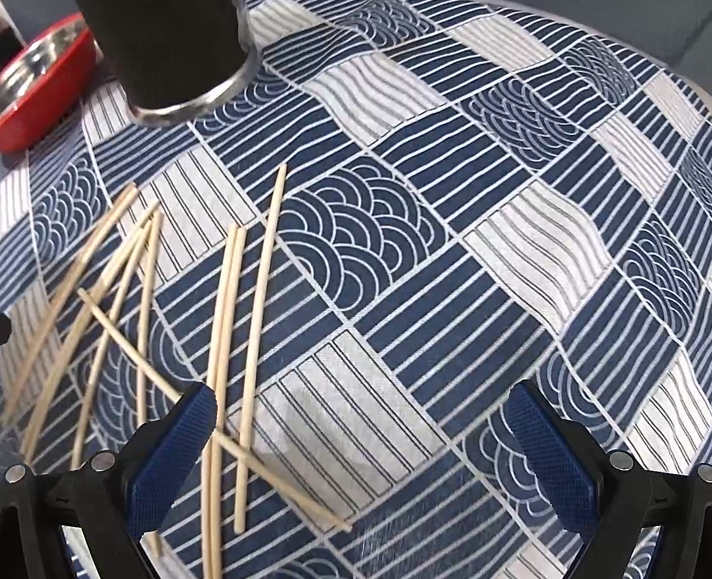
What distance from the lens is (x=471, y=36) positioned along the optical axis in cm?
24.8

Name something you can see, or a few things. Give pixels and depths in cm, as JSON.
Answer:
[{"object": "black holder", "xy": [159, 4], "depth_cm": 13.2}]

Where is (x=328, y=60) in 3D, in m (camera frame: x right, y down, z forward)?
(-0.021, -0.170, 0.231)

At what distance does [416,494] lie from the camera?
14.6cm

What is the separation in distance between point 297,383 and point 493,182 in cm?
15.6

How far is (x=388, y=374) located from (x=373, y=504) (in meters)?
0.06

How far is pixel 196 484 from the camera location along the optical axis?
0.15 metres

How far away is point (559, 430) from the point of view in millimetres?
79

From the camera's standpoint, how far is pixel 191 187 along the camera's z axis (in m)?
0.20

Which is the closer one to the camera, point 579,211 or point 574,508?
point 574,508

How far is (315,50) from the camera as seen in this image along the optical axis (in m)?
0.24

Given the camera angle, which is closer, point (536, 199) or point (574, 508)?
point (574, 508)

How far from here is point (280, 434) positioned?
15.6 cm

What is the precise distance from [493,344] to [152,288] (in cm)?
18.1

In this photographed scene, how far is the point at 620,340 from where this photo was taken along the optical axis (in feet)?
0.54

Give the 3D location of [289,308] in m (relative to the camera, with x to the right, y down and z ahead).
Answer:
(-0.032, 0.009, 0.174)

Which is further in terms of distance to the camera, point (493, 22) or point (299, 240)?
point (493, 22)

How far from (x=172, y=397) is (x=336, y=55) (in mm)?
252
